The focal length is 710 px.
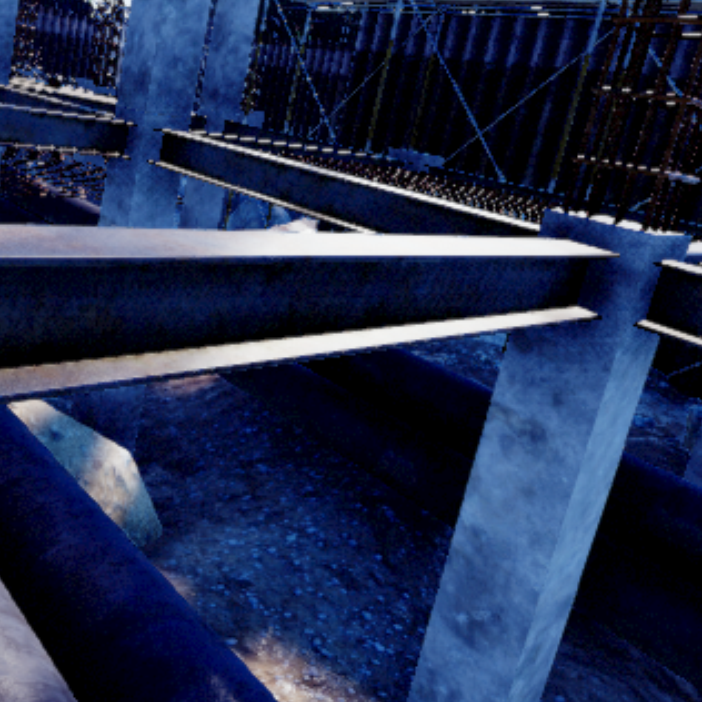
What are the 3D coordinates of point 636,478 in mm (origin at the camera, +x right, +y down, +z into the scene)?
(2342, 1017, 6934)

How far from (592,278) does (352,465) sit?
531cm

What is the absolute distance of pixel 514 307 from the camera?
388 cm

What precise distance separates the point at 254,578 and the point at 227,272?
18.3ft

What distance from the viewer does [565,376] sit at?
14.9ft

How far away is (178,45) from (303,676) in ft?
19.6

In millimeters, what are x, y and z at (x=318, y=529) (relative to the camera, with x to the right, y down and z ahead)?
(-429, 1860, 8058)

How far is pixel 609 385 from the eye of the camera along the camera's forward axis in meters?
4.45

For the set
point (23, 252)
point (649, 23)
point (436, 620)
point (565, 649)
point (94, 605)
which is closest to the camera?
point (23, 252)

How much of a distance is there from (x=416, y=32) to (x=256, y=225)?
284 inches

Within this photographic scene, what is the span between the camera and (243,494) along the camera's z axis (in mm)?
9149

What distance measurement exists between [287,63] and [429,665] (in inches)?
1092

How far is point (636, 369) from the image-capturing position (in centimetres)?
470

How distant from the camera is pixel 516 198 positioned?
9071mm

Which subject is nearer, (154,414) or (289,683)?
(289,683)

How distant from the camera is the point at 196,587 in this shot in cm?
705

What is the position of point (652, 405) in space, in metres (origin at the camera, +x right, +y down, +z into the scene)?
(4.53, 0.71, 12.53)

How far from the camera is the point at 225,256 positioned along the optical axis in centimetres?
204

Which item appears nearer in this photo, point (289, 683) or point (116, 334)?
point (116, 334)

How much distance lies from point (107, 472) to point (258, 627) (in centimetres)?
235

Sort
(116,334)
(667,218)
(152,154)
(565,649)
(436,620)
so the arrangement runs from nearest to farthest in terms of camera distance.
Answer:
(116,334), (667,218), (436,620), (152,154), (565,649)

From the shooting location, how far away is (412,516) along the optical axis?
27.6 feet

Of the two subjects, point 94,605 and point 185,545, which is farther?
point 185,545
